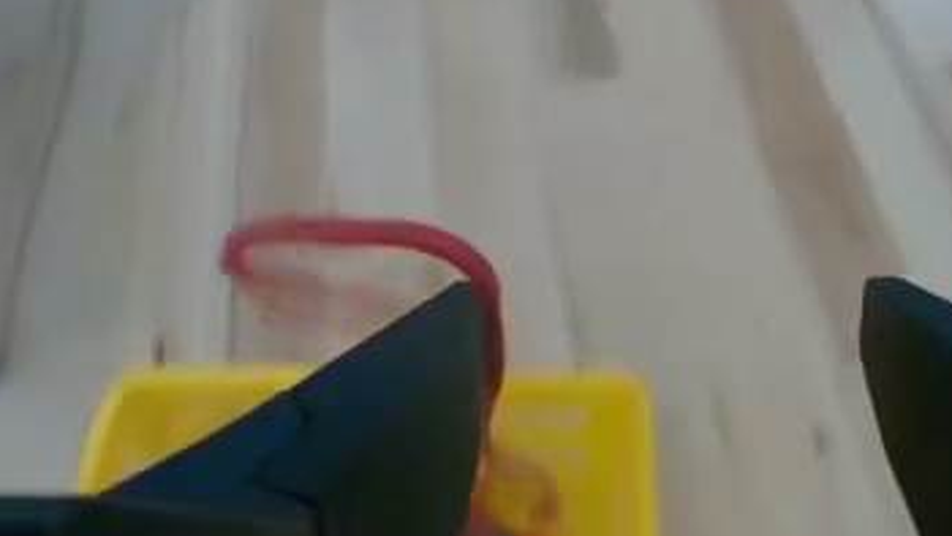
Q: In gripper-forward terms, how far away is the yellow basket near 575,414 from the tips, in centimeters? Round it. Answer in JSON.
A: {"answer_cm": 13}
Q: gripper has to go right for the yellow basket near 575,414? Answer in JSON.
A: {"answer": false}
